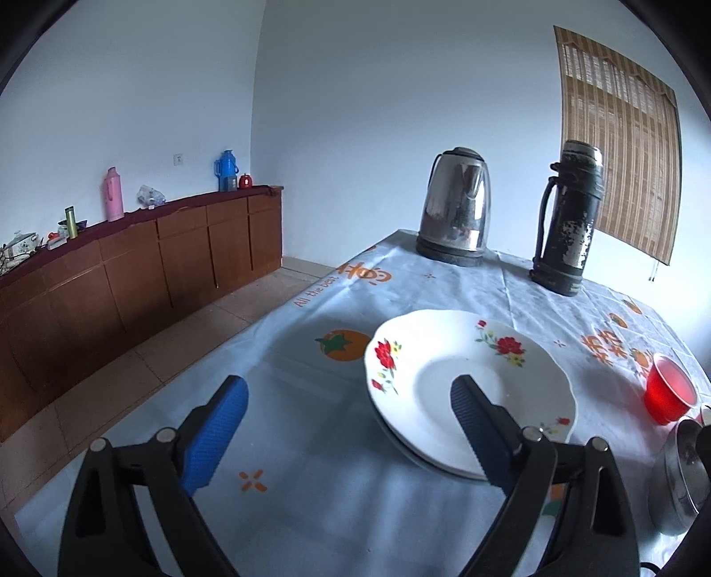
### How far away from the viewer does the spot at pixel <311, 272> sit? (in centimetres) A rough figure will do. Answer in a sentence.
Along the camera's viewing axis, the spot at pixel <311, 272> is 244 centimetres out.

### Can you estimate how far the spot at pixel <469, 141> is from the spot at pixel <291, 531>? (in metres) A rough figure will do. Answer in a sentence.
From the spot at pixel <291, 531> to the spot at pixel <469, 141> it is 1.93 metres.

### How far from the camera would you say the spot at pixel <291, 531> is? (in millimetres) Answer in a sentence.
Relative to the camera, the spot at pixel <291, 531> sits at a depth of 112 millimetres.

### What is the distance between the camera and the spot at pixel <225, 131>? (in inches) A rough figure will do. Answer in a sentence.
The estimated depth of the spot at pixel <225, 131> from the camera is 74 inches.

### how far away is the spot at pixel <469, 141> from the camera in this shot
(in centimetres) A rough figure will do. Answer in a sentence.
The distance between the lens and the spot at pixel <469, 141> is 140 centimetres.

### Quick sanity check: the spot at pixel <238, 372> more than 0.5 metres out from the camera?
No

